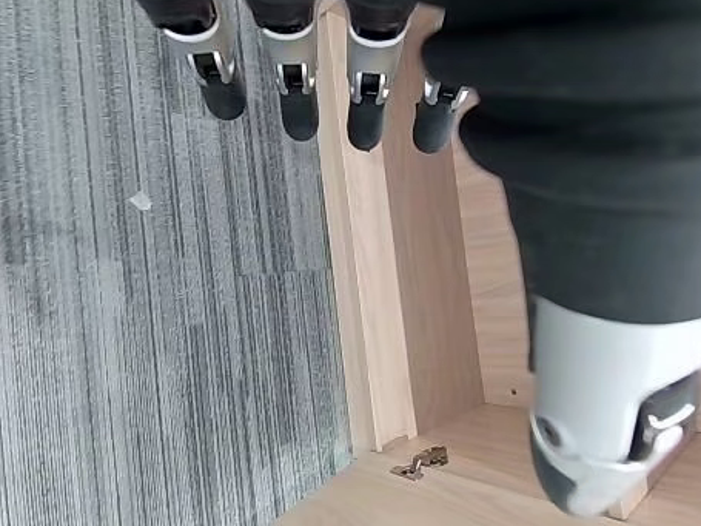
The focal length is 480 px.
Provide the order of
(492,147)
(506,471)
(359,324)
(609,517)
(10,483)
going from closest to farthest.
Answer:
1. (492,147)
2. (10,483)
3. (609,517)
4. (506,471)
5. (359,324)

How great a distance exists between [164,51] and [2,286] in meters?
0.40

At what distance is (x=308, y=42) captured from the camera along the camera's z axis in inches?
5.83

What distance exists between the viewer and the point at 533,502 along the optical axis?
2.139 feet

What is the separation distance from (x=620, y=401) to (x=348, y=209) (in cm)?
77.5

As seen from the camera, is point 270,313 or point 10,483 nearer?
point 10,483

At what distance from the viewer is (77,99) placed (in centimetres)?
61.3

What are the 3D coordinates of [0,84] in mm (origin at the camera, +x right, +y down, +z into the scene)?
(-416, -213, 557)

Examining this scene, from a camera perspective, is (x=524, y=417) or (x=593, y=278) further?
(x=524, y=417)

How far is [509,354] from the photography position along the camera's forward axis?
988mm

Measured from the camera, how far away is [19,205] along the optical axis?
1.831ft

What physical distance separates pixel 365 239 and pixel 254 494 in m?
0.45

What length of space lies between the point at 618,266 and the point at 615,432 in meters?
0.03

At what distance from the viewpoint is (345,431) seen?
2.862 feet

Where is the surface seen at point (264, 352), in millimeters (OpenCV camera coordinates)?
(-140, 144, 772)

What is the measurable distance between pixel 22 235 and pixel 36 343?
0.13 meters

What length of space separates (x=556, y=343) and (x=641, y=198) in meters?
0.03

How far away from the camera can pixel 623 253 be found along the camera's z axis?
0.06m

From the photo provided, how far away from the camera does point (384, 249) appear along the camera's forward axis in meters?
0.88

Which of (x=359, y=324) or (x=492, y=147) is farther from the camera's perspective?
(x=359, y=324)

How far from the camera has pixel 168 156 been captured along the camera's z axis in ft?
2.27

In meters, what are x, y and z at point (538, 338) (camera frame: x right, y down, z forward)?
(0.030, 0.012, 0.080)

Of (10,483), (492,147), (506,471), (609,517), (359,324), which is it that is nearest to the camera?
(492,147)
